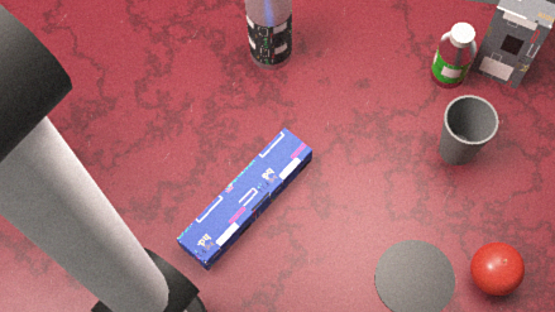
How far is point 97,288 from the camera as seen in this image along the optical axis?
1.990 feet

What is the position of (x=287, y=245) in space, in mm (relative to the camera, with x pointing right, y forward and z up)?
(13, 944, -115)

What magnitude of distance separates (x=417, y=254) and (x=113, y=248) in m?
0.48

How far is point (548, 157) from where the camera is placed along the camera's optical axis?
3.231ft

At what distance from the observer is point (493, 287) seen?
870 mm

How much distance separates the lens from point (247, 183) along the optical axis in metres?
0.94

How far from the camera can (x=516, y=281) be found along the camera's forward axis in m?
0.87

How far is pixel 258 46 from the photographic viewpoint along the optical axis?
99.6 cm

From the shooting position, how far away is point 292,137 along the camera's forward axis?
96.3 centimetres

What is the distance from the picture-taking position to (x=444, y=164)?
98.4cm

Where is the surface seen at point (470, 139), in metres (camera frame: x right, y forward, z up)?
(0.262, 0.986, 0.022)

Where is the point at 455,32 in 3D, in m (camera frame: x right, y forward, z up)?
(0.230, 0.942, 0.160)

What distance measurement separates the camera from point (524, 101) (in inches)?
40.12
